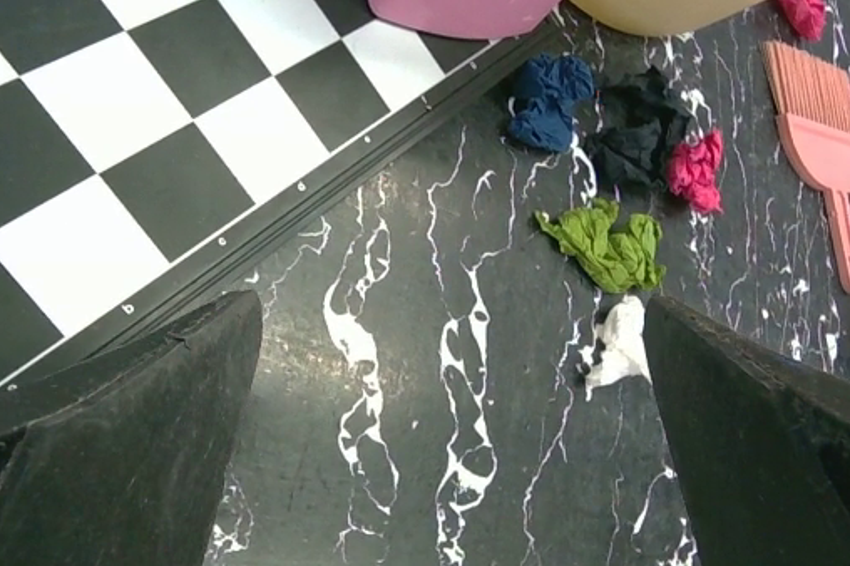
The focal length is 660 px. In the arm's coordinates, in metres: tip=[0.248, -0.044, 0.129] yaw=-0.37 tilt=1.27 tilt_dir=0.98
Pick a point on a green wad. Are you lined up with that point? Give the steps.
Green wad: at (603, 243)
Where the gripper would land if lowered vertically: (274, 360)
Error right in the picture ≈ 0.155 m
Error up in the picture ≈ 0.069 m
Picture right, in the arm's axes = (cos(yaw), sin(yaw)) = (cos(-0.37), sin(-0.37)) = (0.932, -0.362)
Picture up, in the arm's axes = (-sin(yaw), cos(yaw)) = (0.362, 0.932)
Move = error right × picture right + error up × picture up = 0.155 × (0.932, -0.362) + 0.069 × (0.362, 0.932) = (0.169, 0.008) m
Target = tip + move = (0.248, -0.044) + (0.169, 0.008) = (0.417, -0.036) m
Distance to move = √(0.169² + 0.008²) = 0.169 m
Lined up (within 0.02 m)? 0.169 ≥ 0.02, so no
